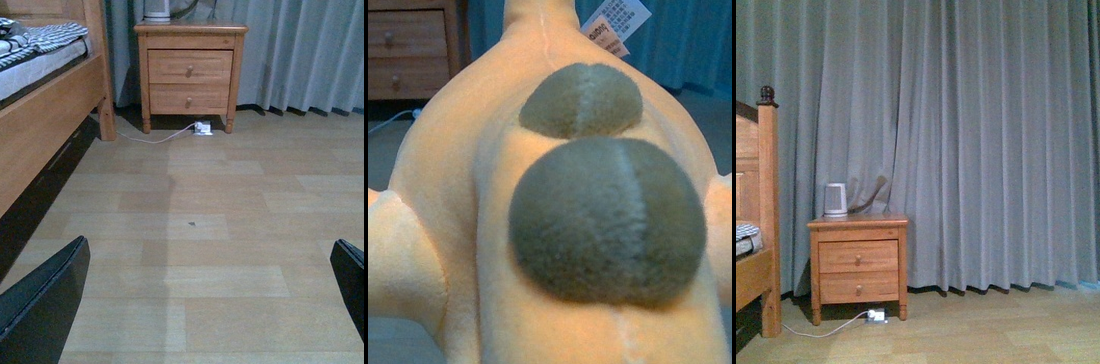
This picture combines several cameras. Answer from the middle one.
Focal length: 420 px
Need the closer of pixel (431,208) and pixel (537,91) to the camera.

Pixel (537,91)

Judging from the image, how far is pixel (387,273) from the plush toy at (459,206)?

1.2 in

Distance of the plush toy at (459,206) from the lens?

4.3 in

